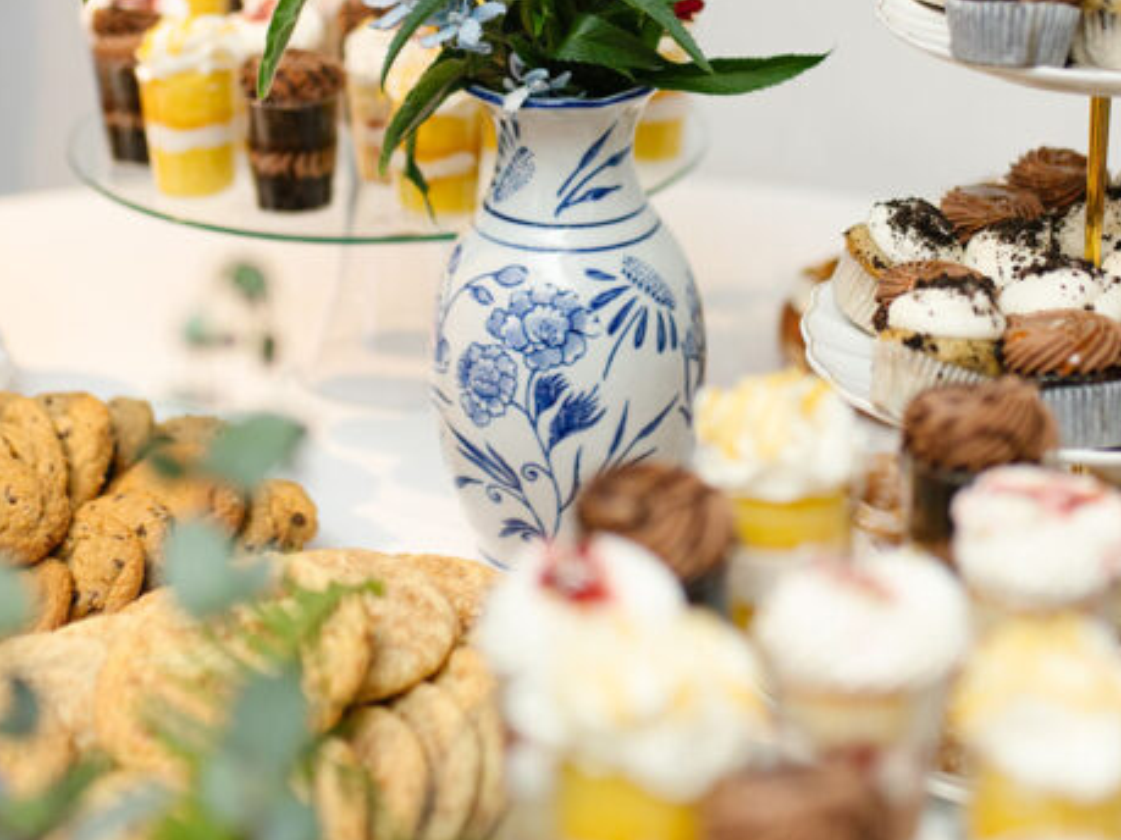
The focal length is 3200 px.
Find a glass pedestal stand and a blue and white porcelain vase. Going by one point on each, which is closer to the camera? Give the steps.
Glass pedestal stand: at (365, 277), depth ~ 136.0 cm
Blue and white porcelain vase: at (560, 325), depth ~ 107.6 cm
Comparison: 107.6 < 136.0
Answer: blue and white porcelain vase
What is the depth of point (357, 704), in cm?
95.2
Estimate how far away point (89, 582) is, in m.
1.057
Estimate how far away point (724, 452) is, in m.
0.878
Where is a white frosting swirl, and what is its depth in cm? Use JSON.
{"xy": [863, 623], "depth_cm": 80.2}
